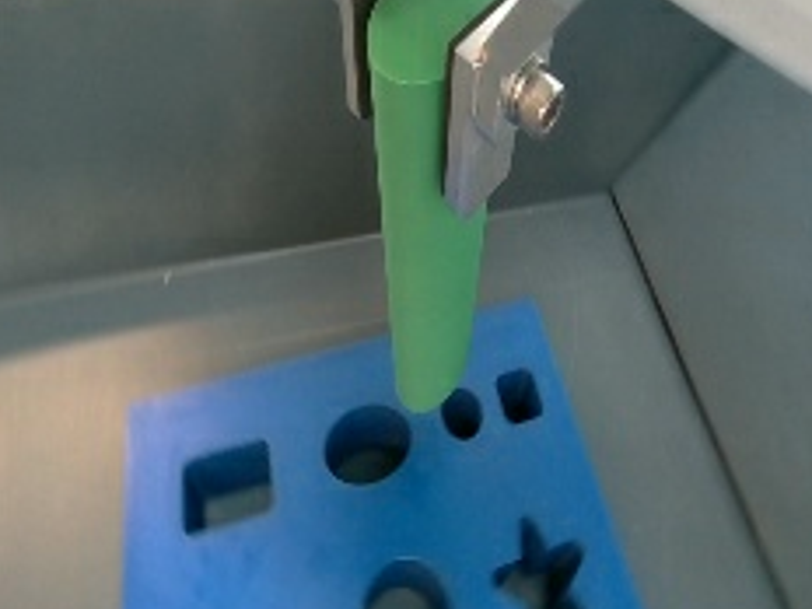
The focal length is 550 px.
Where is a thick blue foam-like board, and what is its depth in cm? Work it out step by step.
Location: (306, 551)
Opposite edges: (127, 493), (596, 493)
Size in the image = 596 - 127 = 469 px
Real size ≈ 23.2 cm
Depth = focal length × real size / size in the image = 550 × 23.2 / 469 = 27.2 cm
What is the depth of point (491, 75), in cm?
11.4
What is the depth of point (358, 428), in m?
0.30
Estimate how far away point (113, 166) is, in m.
0.34
